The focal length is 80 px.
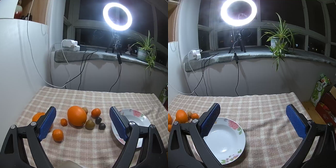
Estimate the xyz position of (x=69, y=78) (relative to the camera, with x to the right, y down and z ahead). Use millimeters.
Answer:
(-106, -44, 591)

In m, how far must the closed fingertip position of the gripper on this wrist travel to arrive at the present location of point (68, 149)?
0.164

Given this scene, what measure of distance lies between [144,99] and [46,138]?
21.78 inches

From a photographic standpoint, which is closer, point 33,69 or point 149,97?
point 33,69

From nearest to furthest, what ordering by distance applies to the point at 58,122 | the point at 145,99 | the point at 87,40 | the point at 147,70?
1. the point at 58,122
2. the point at 145,99
3. the point at 147,70
4. the point at 87,40

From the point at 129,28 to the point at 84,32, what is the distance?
77.5cm

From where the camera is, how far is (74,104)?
1.145 feet

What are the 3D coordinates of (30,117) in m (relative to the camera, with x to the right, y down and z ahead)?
(-0.216, 0.135, 0.252)

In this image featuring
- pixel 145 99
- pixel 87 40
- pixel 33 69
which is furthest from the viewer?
pixel 87 40

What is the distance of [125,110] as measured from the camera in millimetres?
286

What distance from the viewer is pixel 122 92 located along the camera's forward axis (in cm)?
62.8

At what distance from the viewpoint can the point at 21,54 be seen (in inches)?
9.47

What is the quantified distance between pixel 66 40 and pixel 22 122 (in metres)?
0.534

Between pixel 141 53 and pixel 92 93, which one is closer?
pixel 92 93

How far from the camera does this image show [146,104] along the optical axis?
355 millimetres

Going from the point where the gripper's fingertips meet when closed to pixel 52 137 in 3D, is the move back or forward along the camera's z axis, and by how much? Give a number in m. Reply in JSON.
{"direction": "forward", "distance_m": 0.054}

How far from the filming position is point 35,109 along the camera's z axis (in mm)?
295

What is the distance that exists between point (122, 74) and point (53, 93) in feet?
1.629

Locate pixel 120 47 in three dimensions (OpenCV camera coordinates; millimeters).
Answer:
(275, -279, 516)

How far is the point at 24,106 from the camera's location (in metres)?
0.287

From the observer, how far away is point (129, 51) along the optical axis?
1.031m

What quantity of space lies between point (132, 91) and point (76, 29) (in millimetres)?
1163

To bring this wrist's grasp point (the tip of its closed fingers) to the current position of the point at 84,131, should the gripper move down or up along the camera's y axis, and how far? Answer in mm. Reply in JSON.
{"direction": "down", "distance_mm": 123}

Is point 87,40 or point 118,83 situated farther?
point 87,40

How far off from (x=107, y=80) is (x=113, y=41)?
1.031ft

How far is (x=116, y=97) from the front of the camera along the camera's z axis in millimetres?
410

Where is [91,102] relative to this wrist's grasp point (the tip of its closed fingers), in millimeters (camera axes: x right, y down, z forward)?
(38, 50, 236)
